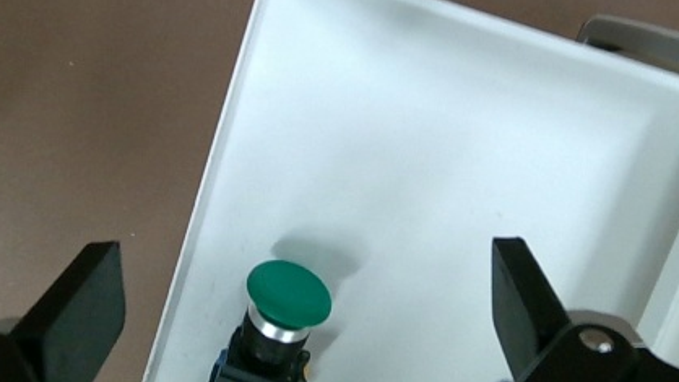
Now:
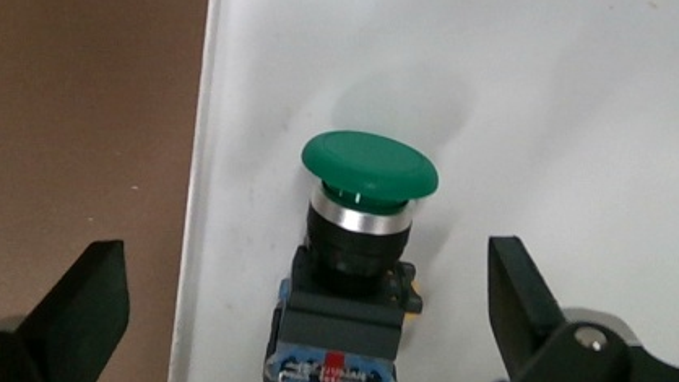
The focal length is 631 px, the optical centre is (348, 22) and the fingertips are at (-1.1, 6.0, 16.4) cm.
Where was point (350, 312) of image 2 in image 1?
out of view
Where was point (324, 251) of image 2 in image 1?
[249, 343]
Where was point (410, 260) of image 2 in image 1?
[308, 349]
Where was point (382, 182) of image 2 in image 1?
[292, 312]
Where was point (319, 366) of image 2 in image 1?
out of view
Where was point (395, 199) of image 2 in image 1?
[298, 324]
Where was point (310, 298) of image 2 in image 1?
[236, 371]
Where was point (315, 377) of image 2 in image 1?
out of view
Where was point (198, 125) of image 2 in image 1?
[187, 234]
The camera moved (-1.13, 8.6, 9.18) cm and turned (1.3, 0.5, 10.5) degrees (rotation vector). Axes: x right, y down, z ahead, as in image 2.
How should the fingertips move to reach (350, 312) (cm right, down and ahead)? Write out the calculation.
In image 1: out of view, so can't triangulate
Depth by eye: about 17.0 cm
Right of the camera = (x - centre x) * depth / focal length = (350 - 348) * 17.0 / 631 = 0.1 cm
Down from the camera = (y - centre y) * depth / focal length = (312 - 22) * 17.0 / 631 = 7.8 cm
From the fingertips = (right, down, depth) - fingertips = (0.1, 7.8, 17.0) - (-1.1, 6.0, 16.4) = (1.2, 1.8, 0.6) cm
If I closed now, would that point be between the fingertips? no
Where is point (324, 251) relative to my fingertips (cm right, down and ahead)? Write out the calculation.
In image 1: (249, 343)
Lens distortion: small
Without the rotation = (249, 343) rotated by (-1.3, -0.5, -10.5) degrees = (304, 375)
Disparity in y = 375 - 251 = 124 px
Pixels from centre = 375 - 22 = 353 px
Depth = (focal length * move down - pixels from centre * move ahead) / disparity = (631 * 8.6 - 353 * 9.18) / 124 = (5426.6 - 3240.54) / 124 = 2186.06 / 124 = 17.6 cm
Right of the camera = (x - centre x) * depth / focal length = (324 - 348) * 17.6 / 631 = -0.7 cm
Down from the camera = (y - centre y) * depth / focal length = (251 - 22) * 17.6 / 631 = 6.4 cm
From the fingertips = (right, down, depth) - fingertips = (-0.7, 6.4, 17.6) - (-1.1, 6.0, 16.4) = (0.4, 0.4, 1.2) cm
If I closed now, would that point be between the fingertips? maybe
